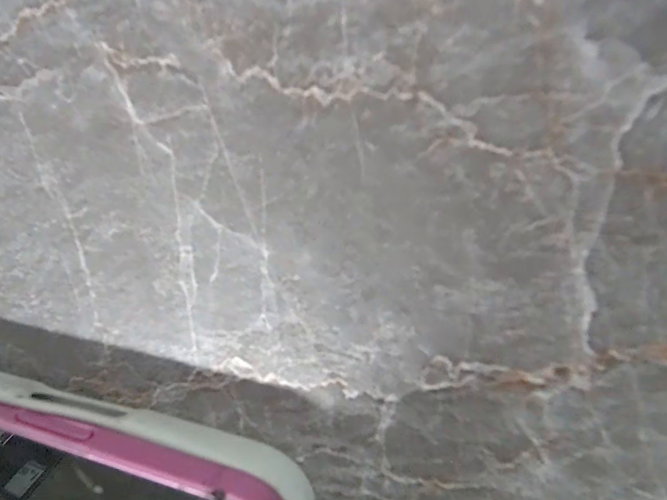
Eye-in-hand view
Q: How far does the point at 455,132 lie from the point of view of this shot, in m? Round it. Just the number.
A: 0.09
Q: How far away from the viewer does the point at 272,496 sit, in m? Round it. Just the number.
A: 0.09
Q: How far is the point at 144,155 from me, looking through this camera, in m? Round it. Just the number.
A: 0.10
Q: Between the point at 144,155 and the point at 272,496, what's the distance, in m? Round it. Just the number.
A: 0.06
